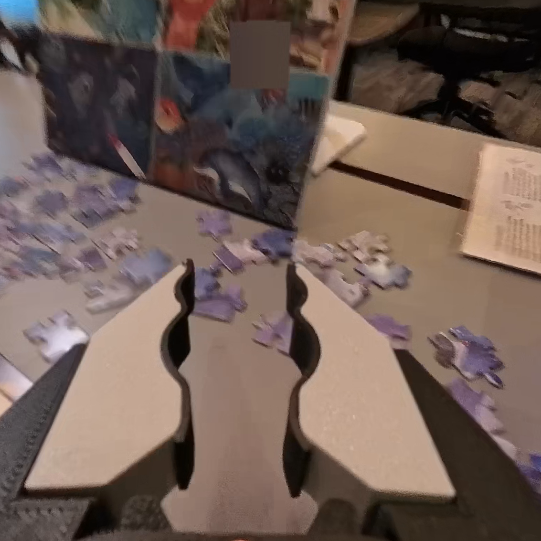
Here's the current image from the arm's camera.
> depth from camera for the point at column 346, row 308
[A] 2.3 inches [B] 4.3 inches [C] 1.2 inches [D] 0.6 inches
B
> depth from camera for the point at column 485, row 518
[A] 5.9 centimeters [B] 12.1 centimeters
A
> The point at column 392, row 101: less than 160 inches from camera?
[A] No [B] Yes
B
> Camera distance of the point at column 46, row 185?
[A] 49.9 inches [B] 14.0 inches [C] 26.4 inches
B
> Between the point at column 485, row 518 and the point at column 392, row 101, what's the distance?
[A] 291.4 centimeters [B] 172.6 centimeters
A
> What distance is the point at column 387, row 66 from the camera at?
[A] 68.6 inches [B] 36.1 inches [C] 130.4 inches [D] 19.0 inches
C
